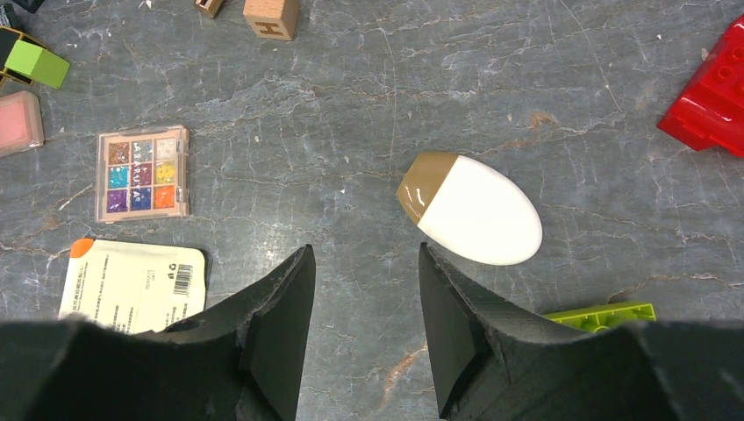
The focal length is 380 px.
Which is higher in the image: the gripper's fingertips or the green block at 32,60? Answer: The green block at 32,60 is higher in the image.
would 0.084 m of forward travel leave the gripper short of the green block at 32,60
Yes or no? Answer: yes
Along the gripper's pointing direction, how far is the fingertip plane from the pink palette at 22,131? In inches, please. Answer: Something like 6.2 in.
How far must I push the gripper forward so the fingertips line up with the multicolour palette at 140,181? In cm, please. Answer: Something like 12.0 cm.
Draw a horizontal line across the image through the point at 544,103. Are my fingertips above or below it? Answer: The fingertips appear below the point at 544,103 in the image.
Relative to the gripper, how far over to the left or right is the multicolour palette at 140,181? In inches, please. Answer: About 6.9 in to the left, I think.
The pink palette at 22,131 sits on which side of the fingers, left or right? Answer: Should be left.
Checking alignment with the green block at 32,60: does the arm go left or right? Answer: Left, I think.
